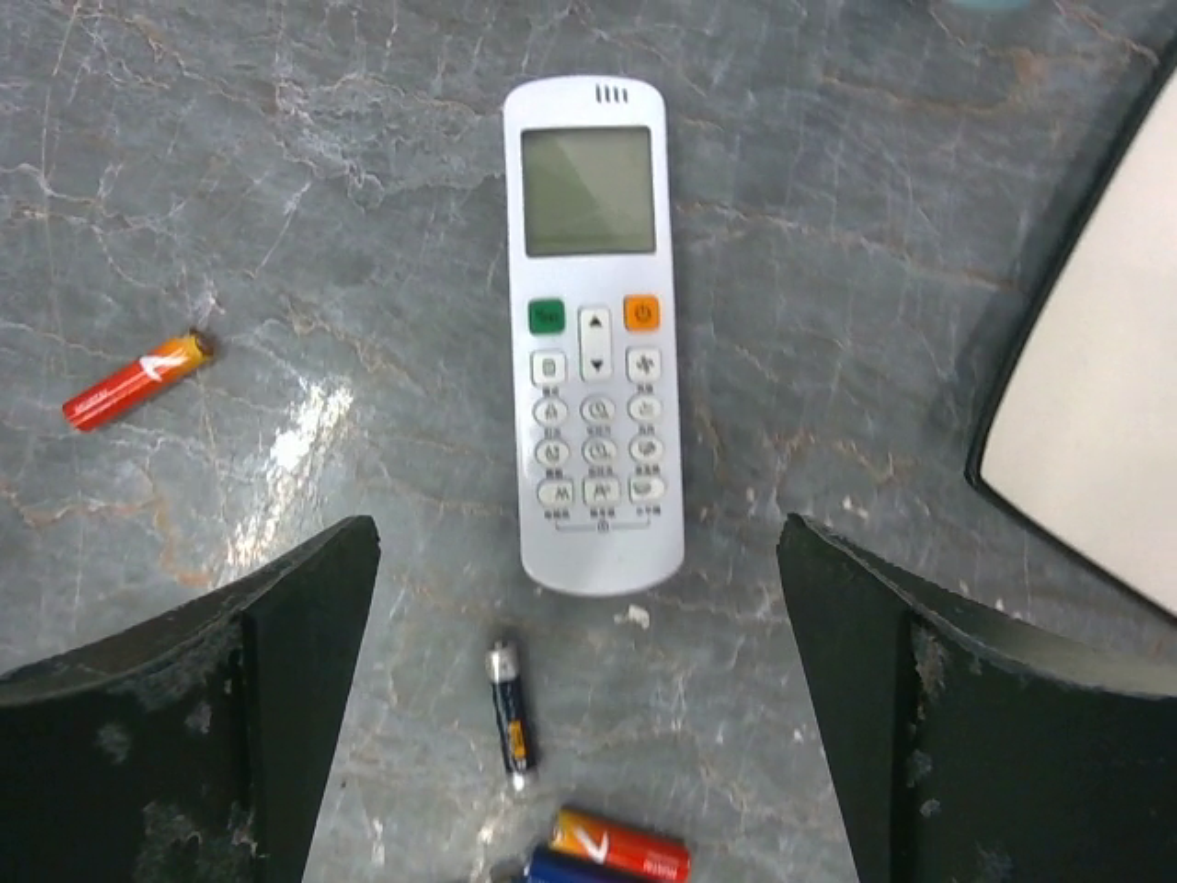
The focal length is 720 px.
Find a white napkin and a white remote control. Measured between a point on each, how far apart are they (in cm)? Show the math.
White napkin: pixel (1104, 405), depth ≈ 21.8 cm
White remote control: pixel (589, 332), depth ≈ 19.9 cm
Gap in the image plane ≈ 15.9 cm
Depth gap = 21.8 - 19.9 = 1.9 cm
Straight-line distance = sqrt(gap in the image plane^2 + depth gap^2) = sqrt(15.9^2 + 1.9^2) = 16.0 cm
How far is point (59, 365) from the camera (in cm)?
21.2
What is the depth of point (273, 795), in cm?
10.0
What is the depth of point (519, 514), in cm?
20.0
